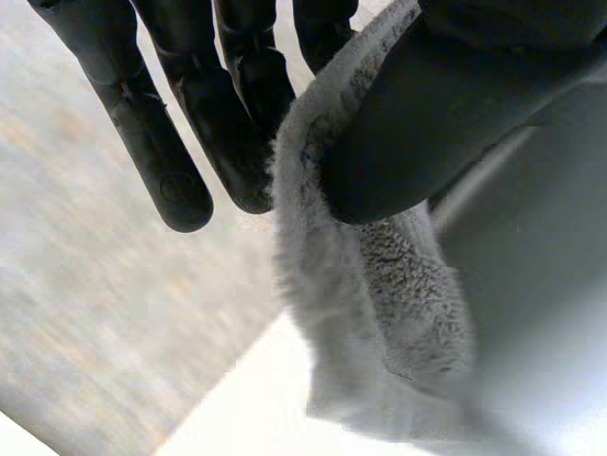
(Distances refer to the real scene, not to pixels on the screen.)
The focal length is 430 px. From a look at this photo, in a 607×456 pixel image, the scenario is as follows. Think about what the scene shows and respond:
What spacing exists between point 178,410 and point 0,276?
0.297 meters

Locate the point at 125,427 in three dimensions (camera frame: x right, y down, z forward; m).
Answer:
(-0.246, 0.277, 0.601)

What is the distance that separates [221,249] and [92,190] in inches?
7.52

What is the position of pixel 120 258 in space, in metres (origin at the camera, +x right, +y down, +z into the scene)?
(-0.252, 0.042, 0.593)

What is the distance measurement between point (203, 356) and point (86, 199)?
0.273 meters

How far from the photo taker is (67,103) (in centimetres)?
57.0

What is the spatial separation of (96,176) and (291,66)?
0.326 m

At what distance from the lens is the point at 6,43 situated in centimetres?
54.9

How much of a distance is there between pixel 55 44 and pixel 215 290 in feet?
1.300

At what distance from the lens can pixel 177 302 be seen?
2.021ft

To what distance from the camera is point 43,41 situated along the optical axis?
56.0cm

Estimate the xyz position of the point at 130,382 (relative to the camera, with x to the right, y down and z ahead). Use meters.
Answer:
(-0.240, 0.215, 0.601)

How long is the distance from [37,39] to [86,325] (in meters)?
0.385

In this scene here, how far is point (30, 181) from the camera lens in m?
0.561

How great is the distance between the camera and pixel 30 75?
21.95 inches

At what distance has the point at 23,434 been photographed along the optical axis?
0.555 meters

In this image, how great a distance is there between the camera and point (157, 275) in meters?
0.608

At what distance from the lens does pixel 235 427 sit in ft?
1.666
